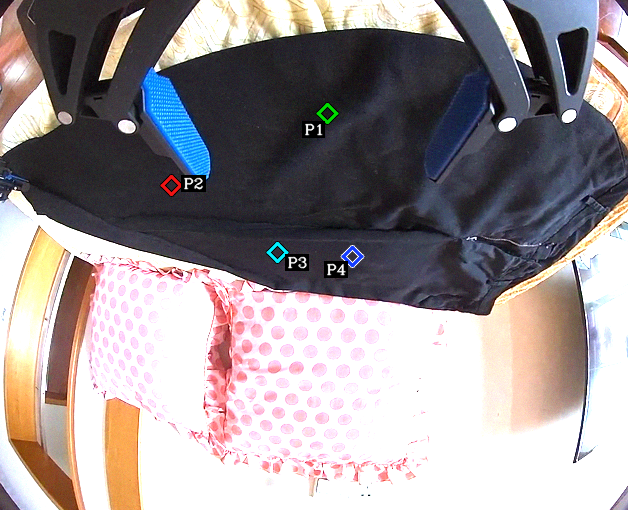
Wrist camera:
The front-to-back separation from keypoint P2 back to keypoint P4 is 68 mm.
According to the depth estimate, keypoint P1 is 157 mm from the camera.
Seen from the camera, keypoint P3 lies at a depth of 313 mm.
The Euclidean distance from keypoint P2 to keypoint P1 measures 187 mm.
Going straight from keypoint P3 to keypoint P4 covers 90 mm.
